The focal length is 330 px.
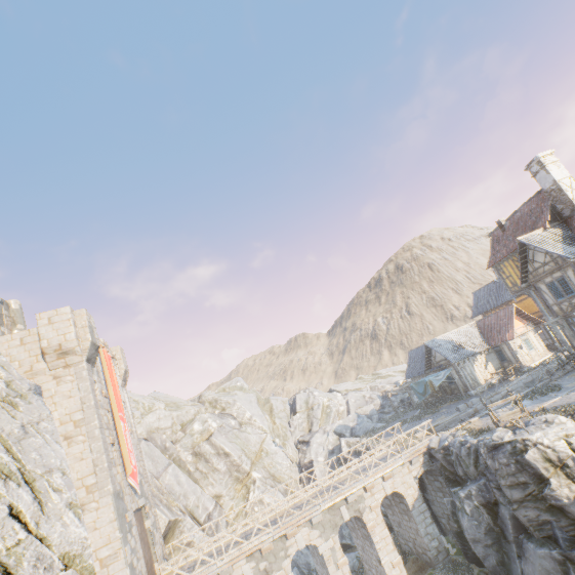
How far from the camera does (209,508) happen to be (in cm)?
2808

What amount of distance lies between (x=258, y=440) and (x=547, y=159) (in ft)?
121

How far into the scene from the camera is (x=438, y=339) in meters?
35.0

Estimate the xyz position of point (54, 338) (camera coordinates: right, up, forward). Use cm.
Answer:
(-1163, -264, 1702)

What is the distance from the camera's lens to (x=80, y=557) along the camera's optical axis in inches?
345

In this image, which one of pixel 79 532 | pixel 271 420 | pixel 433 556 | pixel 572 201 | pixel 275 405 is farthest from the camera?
pixel 275 405

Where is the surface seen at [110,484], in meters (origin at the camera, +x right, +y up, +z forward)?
(-8.12, -9.12, 15.24)

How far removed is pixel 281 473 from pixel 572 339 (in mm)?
29068

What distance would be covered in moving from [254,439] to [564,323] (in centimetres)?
3077

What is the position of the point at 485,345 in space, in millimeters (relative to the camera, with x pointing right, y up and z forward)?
(20923, -6253, 33323)

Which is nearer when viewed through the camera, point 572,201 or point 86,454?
point 86,454

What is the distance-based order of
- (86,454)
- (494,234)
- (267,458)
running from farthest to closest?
(267,458)
(494,234)
(86,454)

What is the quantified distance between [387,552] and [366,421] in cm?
2015

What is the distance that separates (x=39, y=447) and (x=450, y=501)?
892 inches

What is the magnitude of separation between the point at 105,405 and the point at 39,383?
331 cm

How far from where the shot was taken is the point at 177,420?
116 feet

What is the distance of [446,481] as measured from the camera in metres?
20.5

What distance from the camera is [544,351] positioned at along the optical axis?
3206cm

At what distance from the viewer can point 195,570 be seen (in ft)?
53.0

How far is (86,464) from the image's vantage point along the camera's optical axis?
15396 mm

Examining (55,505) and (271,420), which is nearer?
(55,505)

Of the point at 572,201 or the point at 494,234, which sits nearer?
the point at 572,201

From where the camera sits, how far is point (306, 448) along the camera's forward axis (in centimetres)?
3672
